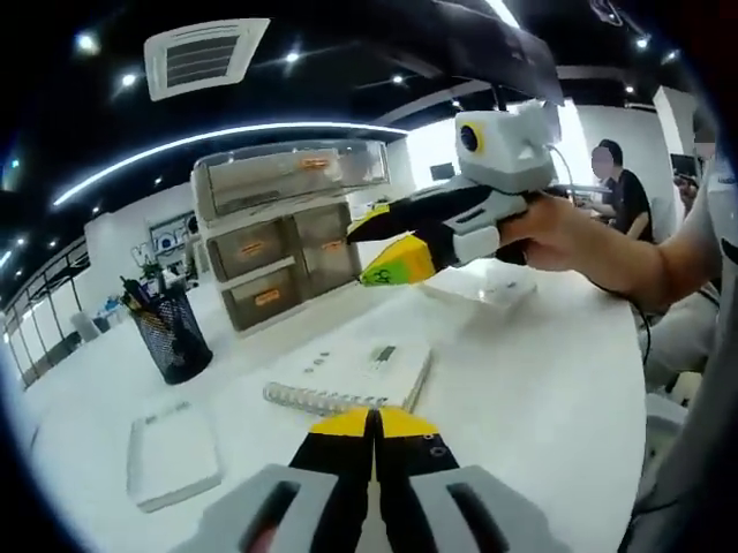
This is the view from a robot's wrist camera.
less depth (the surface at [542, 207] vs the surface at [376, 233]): The surface at [542, 207].
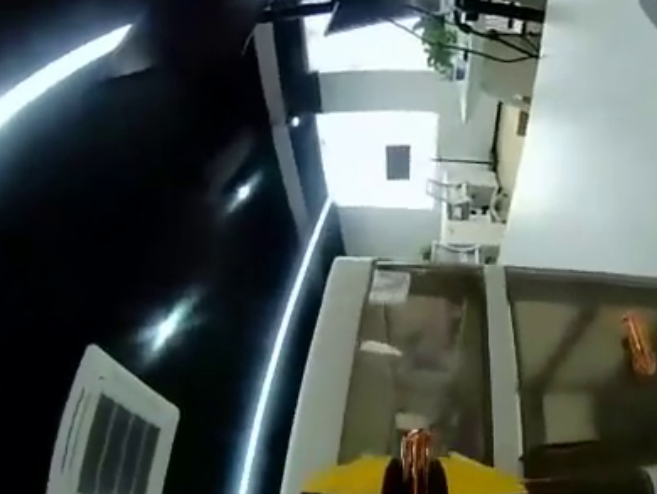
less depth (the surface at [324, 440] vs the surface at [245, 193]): The surface at [324, 440].
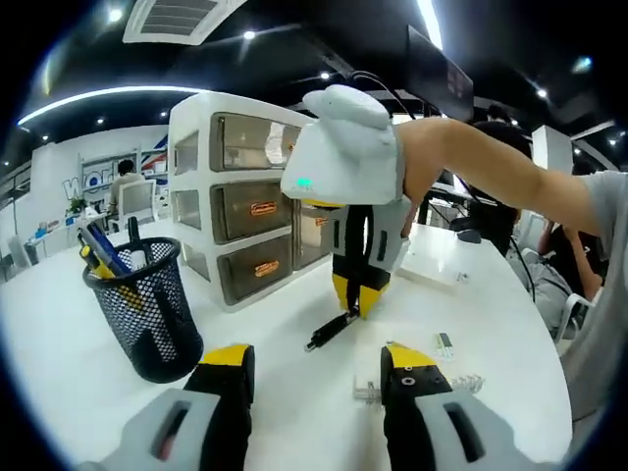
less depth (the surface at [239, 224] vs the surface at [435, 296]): The surface at [239, 224].
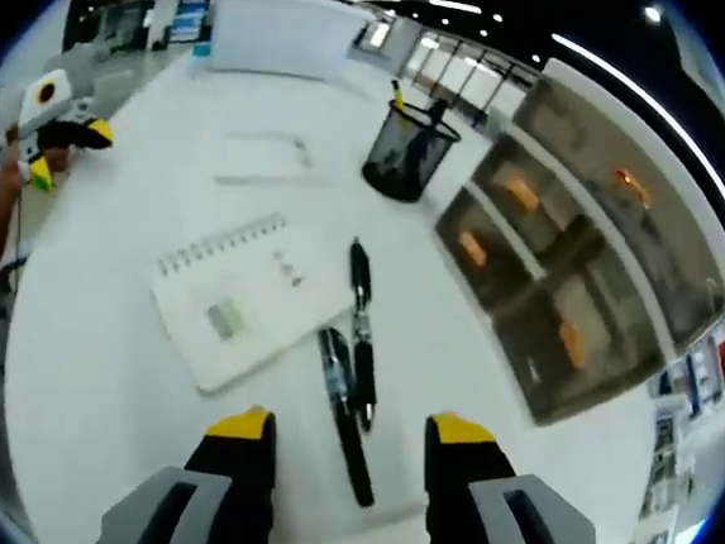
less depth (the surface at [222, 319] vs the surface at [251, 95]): The surface at [222, 319].
